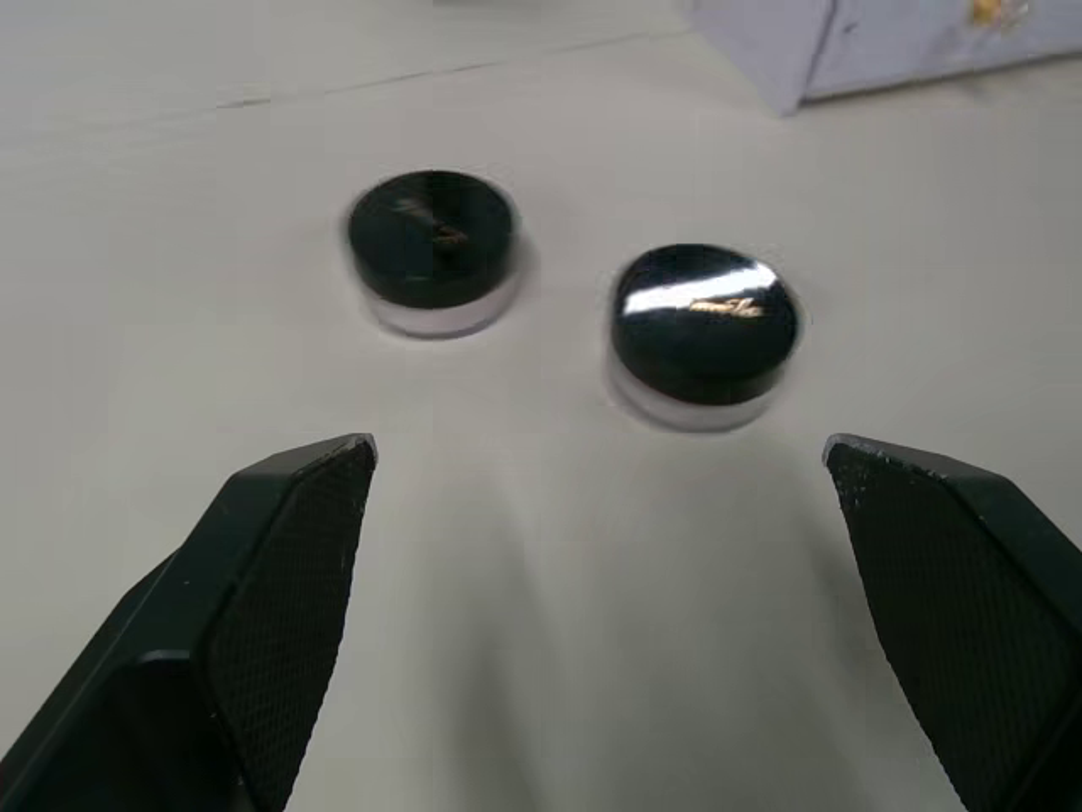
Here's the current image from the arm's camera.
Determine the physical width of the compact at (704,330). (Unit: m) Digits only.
0.050
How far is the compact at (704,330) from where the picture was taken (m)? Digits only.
0.182
